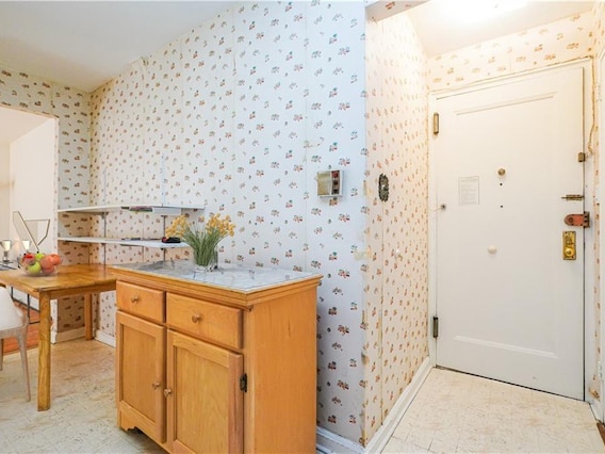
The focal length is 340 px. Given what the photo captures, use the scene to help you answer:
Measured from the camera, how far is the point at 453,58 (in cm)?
246

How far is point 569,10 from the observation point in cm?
200

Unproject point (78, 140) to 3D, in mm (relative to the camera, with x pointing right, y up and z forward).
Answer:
(-2224, 861, 3324)

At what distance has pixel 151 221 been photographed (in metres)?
2.73

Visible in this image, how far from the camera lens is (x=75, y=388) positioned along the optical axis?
2235 millimetres

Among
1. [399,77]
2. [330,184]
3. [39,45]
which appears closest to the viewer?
[330,184]

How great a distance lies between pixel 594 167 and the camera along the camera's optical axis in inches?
77.1

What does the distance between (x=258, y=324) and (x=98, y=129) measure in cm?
310

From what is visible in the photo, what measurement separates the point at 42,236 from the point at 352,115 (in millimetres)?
3621

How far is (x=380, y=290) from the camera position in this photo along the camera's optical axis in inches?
66.3

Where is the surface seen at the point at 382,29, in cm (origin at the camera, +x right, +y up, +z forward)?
(41, 100, 171)

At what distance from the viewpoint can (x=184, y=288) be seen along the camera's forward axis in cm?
137

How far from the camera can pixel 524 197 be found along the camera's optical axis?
2204mm

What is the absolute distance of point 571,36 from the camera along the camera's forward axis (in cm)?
207

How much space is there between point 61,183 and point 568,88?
4109 mm

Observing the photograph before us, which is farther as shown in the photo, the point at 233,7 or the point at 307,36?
the point at 233,7

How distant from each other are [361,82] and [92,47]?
224cm

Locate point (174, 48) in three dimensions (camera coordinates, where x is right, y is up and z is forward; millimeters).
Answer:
(-959, 1332, 2510)

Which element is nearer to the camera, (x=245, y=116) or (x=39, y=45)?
(x=245, y=116)

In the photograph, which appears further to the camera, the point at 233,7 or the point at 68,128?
the point at 68,128

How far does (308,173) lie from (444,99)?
1.45 meters

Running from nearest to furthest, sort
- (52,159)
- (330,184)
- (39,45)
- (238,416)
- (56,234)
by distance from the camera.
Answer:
(238,416) → (330,184) → (39,45) → (56,234) → (52,159)

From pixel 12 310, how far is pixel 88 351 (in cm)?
104
